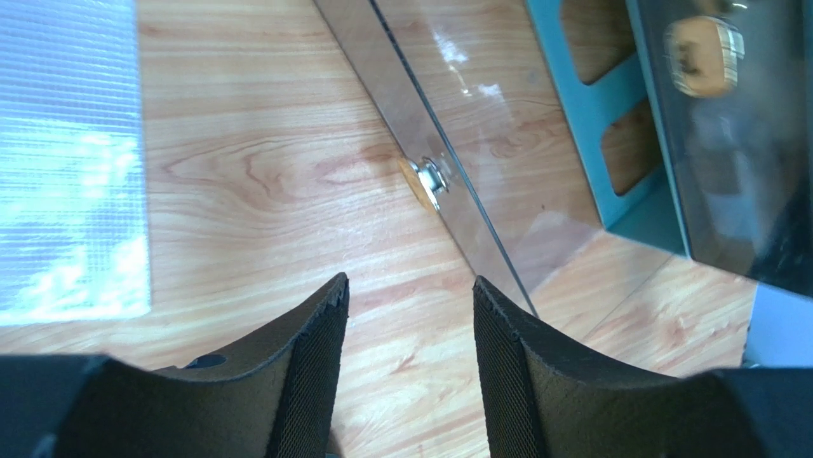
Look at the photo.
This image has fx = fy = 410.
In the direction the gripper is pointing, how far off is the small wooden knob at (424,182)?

About 10.0 cm along the axis.

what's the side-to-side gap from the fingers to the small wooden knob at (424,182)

Close to 0.7 cm right.

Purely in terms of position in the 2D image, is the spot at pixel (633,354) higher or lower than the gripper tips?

The spot at pixel (633,354) is lower in the 2D image.

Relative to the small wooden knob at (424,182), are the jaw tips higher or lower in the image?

The jaw tips are lower in the image.

